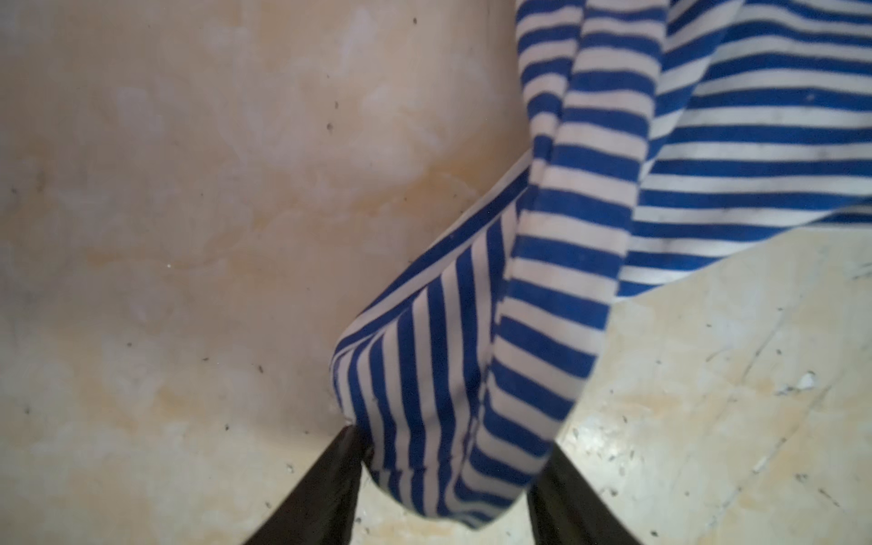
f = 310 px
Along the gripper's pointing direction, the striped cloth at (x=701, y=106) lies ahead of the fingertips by 4 centimeters.
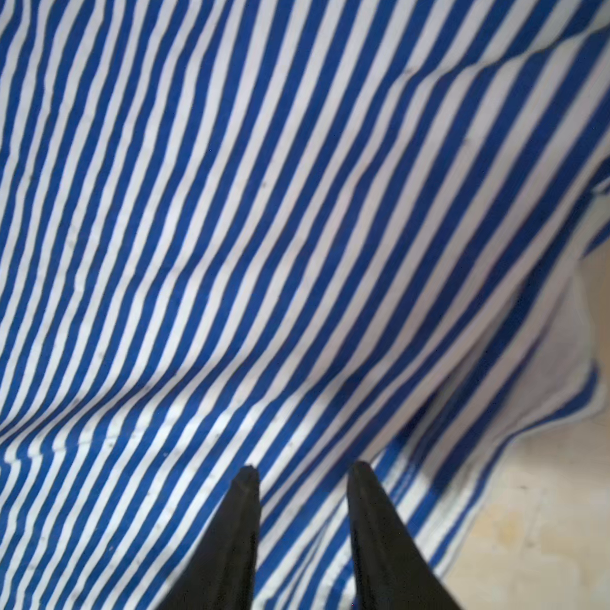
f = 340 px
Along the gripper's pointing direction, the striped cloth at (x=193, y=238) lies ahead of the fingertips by 6 centimeters.
